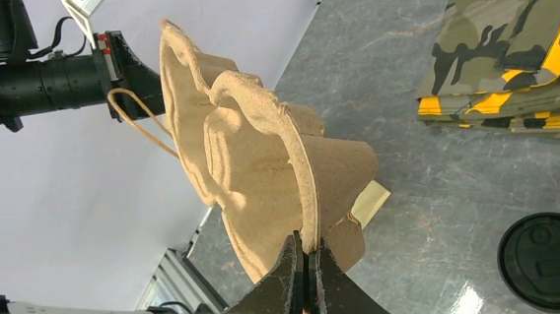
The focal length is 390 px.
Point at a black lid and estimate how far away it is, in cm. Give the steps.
Location: (555, 262)
Edge pixels: (554, 214), (554, 311)
Apparent span = 311 − 214 = 97 px
Physical span ≈ 8.5 cm
Depth = focal length × physical span ÷ apparent span = 390 × 8.5 ÷ 97 = 34.2 cm
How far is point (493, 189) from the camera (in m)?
0.490
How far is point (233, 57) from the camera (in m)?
0.858
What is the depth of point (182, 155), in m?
0.288
